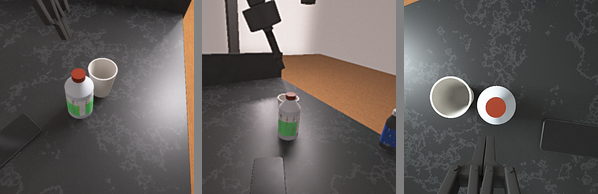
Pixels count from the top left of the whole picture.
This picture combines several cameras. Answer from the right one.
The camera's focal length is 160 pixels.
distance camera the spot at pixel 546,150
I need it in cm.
36.5 centimeters
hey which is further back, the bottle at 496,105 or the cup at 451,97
the cup
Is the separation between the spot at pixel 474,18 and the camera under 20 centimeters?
no
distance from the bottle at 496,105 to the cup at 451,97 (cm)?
16.6 centimeters
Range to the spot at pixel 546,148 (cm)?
36.5 centimeters
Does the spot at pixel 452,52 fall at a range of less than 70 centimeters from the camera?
yes
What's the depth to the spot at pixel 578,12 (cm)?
36.7 centimeters
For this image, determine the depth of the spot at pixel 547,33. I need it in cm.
36.8 centimeters
